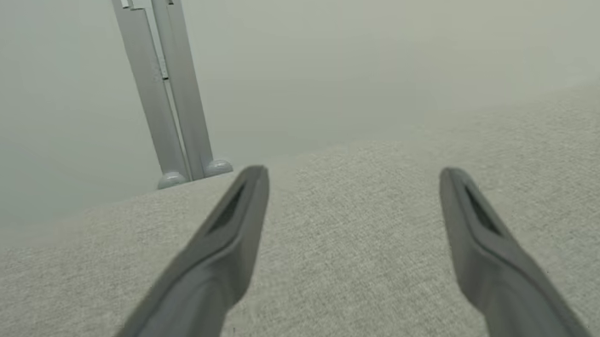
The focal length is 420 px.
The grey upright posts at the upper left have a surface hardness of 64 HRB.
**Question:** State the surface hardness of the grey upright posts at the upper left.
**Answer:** The posts have a surface hardness of 64 HRB.

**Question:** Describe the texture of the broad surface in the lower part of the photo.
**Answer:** Fine, speckled, woven-looking

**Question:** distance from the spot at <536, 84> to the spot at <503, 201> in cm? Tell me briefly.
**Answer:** ~76.7 centimetres

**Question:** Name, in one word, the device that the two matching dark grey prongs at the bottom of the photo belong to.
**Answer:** Gripper

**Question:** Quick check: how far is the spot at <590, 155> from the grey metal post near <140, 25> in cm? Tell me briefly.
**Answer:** Approximately 51.9 centimetres.

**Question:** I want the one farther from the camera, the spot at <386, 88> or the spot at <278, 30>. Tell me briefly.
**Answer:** The spot at <386, 88>, I'd say.

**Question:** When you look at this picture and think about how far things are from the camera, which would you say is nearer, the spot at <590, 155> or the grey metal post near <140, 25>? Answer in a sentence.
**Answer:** Pretty sure it's the spot at <590, 155>.

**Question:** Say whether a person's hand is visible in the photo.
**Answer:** No, there isn't one.

